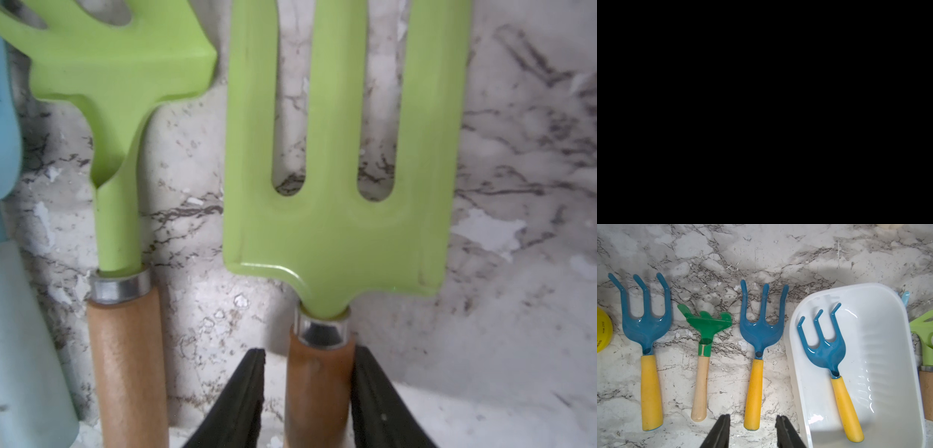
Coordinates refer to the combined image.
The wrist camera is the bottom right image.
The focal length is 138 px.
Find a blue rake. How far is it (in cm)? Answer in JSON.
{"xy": [762, 333], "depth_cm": 22.5}
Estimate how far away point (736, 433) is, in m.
0.231
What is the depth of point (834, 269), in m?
0.248
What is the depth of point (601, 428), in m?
0.212
